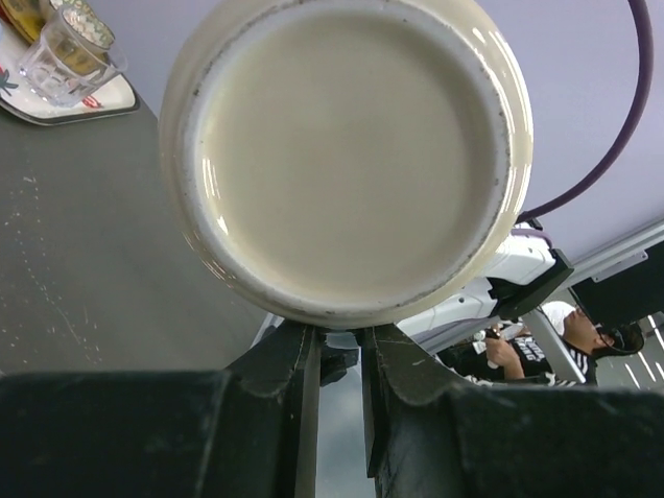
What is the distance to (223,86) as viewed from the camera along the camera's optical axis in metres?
0.09

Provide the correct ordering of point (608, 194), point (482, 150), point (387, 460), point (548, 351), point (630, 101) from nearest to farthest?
point (387, 460), point (482, 150), point (630, 101), point (608, 194), point (548, 351)

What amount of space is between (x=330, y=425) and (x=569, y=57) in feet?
2.38

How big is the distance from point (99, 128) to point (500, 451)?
2.109 ft

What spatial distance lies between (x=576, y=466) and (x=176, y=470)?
0.03 meters

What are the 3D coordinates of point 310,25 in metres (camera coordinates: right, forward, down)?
(-0.005, 0.086, -0.047)

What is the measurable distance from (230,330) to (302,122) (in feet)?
1.68

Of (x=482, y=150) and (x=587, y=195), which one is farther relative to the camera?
(x=587, y=195)

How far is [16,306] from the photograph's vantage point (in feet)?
1.10

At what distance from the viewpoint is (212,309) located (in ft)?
1.84

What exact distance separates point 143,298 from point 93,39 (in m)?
0.39

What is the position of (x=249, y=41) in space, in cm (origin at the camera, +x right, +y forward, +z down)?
(-1.8, 8.6, -4.4)

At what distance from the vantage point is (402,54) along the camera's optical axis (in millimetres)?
88

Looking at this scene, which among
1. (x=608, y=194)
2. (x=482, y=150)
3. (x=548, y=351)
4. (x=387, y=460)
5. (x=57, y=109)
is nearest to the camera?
(x=387, y=460)

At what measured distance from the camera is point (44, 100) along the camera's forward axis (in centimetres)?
48.2

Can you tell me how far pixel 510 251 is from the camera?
1.423ft

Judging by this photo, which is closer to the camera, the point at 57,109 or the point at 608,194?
the point at 57,109

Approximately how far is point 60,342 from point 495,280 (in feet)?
1.57

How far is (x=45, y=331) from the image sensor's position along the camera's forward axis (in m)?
0.35

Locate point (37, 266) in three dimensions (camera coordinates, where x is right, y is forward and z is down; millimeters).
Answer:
(-267, 370, 16)

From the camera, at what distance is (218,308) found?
57.4 cm

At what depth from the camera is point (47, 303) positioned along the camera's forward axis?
0.36 m
